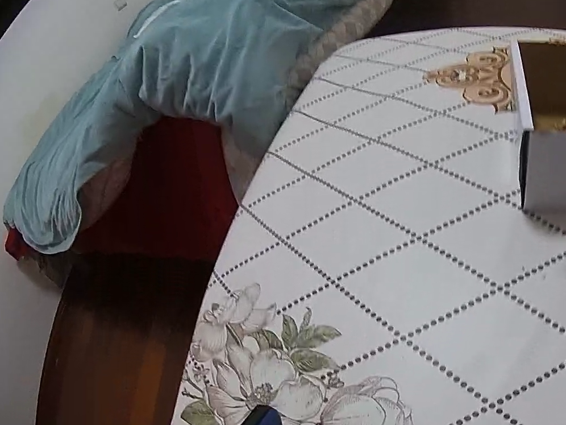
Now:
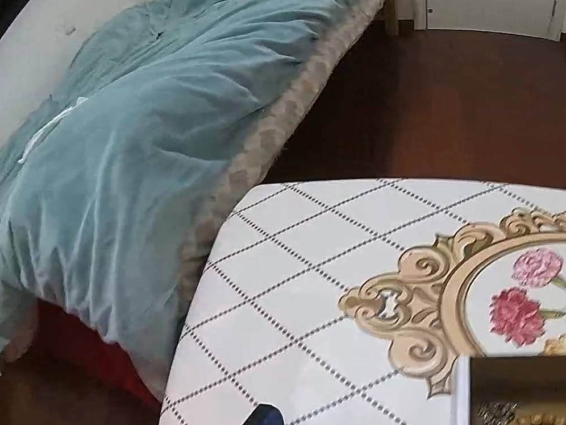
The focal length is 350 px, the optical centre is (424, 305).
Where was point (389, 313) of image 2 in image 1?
[461, 78]
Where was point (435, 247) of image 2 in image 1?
[493, 52]
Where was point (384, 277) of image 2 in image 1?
[456, 64]
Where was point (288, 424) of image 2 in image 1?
[381, 136]
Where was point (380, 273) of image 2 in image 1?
[453, 63]
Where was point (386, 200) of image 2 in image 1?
[454, 36]
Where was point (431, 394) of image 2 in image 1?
[497, 112]
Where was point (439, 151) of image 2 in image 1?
hidden
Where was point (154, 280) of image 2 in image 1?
[271, 75]
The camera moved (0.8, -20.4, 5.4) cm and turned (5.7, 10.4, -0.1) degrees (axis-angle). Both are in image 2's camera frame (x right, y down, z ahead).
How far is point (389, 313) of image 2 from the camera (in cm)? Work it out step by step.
Same point in image 1: (461, 78)
Lens distortion: too large to triangulate
Depth by eye ≈ 26.7 cm
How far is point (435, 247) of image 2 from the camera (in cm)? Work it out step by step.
Same point in image 1: (493, 52)
Lens distortion: too large to triangulate
Depth by eye ≈ 29.6 cm
